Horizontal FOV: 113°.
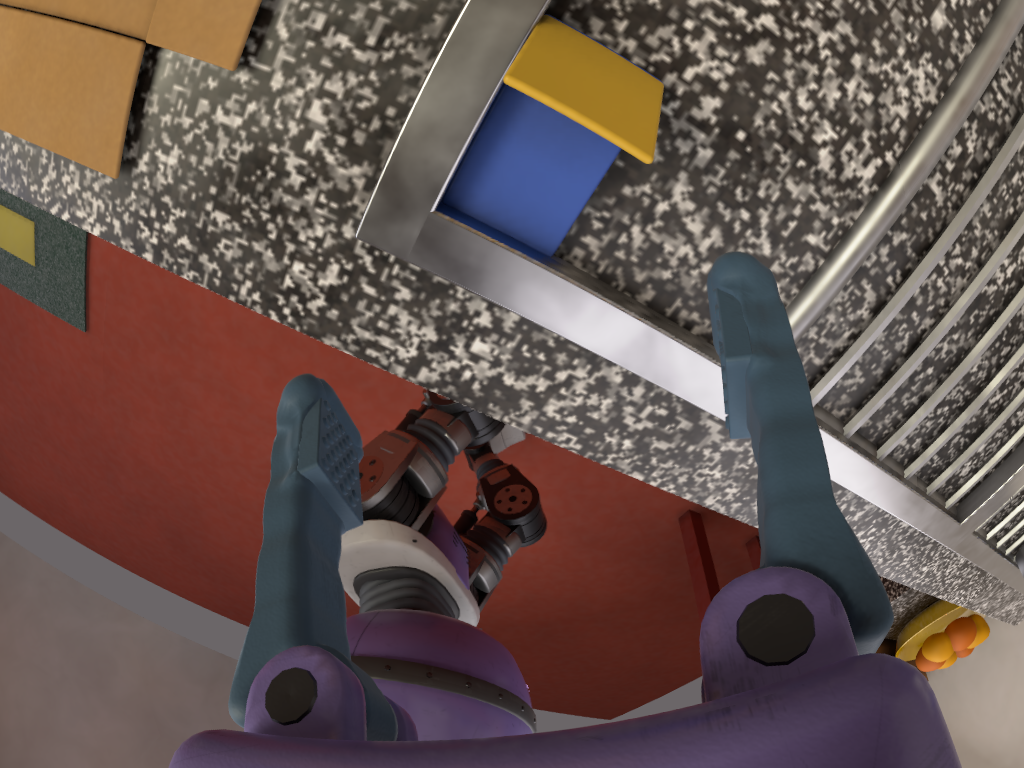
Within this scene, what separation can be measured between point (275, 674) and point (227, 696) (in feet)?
12.549

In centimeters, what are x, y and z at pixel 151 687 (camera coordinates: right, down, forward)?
(-236.3, 198.9, 242.9)

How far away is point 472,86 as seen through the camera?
188mm

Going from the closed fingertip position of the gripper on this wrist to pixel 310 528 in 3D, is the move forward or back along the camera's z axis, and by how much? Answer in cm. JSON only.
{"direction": "back", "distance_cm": 3.7}

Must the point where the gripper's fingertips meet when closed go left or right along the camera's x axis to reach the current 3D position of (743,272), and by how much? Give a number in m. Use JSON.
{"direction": "right", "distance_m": 0.051}

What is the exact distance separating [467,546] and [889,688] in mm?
1116

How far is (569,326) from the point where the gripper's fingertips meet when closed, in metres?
0.124

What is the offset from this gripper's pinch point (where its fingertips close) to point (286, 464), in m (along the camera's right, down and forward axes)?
(-0.054, 0.026, -0.023)

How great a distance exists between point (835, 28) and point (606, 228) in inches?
6.21

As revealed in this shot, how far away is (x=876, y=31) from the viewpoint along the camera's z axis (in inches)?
6.59

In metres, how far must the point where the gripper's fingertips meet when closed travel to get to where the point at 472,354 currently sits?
0.157

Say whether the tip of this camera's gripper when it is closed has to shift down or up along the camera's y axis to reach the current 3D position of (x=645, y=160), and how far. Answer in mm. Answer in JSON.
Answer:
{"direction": "up", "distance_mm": 72}

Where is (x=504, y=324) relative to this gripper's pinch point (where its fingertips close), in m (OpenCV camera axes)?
(-0.006, -0.025, 0.143)

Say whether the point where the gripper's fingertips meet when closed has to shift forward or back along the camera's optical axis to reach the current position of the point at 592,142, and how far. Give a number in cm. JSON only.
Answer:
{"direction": "forward", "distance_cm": 7.6}

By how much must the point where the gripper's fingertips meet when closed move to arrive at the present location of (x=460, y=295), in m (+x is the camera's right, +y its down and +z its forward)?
(-0.029, -0.039, 0.133)

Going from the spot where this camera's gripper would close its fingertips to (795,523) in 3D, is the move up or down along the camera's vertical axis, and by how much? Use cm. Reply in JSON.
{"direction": "down", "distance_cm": 2.6}

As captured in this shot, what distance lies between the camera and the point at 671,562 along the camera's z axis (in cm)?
191.1

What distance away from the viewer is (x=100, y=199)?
0.231m

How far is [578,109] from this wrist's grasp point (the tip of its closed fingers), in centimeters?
9.2

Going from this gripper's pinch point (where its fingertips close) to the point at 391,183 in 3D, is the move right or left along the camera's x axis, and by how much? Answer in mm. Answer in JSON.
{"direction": "left", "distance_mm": 55}
